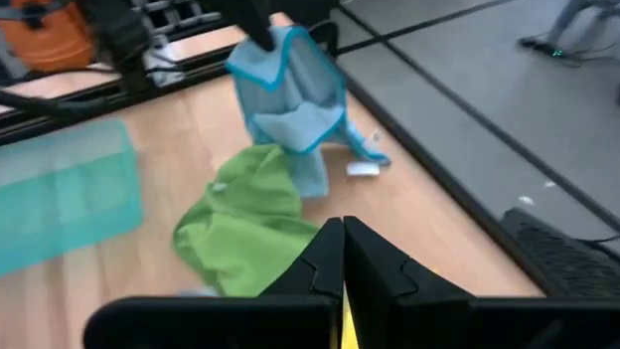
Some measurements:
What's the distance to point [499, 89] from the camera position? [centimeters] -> 196.3 cm.
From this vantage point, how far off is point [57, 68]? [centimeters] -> 189.4 cm.
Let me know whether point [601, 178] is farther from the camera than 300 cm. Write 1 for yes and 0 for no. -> 0
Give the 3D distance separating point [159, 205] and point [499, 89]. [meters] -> 2.107 m.
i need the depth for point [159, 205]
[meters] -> 0.489 m.
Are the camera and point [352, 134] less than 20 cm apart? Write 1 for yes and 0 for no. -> 0
